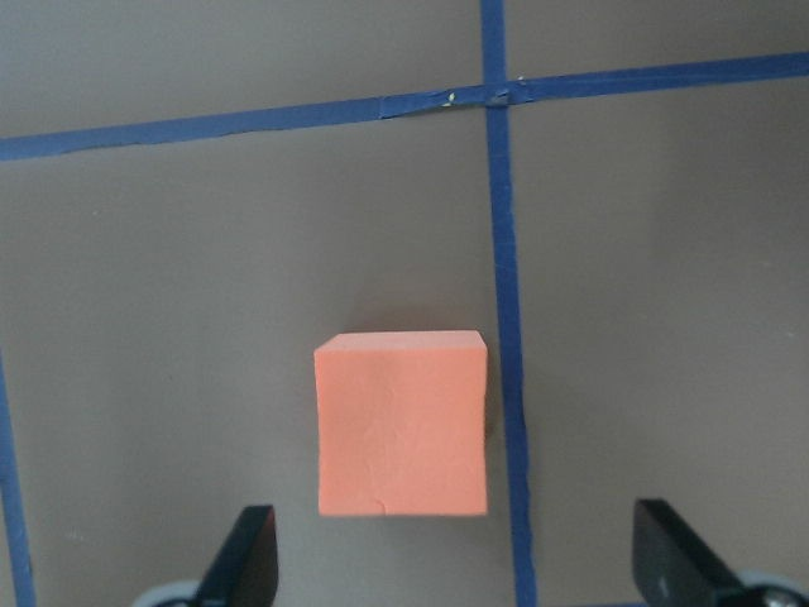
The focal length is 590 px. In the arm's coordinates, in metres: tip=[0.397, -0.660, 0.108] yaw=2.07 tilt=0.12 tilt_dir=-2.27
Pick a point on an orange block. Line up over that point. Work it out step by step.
Orange block: at (400, 395)
Spot straight below the gripper: (448, 470)
Error right in the picture ~ -0.016 m
Error up in the picture ~ 0.027 m
Picture right, in the arm's axes = (cos(yaw), sin(yaw)) = (cos(2.07), sin(2.07)) = (-0.479, 0.878)
Picture up, in the arm's axes = (-sin(yaw), cos(yaw)) = (-0.878, -0.479)
Move = error right * picture right + error up * picture up = -0.016 * (-0.479, 0.878) + 0.027 * (-0.878, -0.479) = (-0.016, -0.027) m
Goal = tip + move = (0.397, -0.660) + (-0.016, -0.027) = (0.381, -0.687) m
Length of the move = sqrt((-0.016)**2 + (-0.027)**2) = 0.031 m
Lined up to begin with (within 0.02 m)? 0.031 >= 0.02, so no
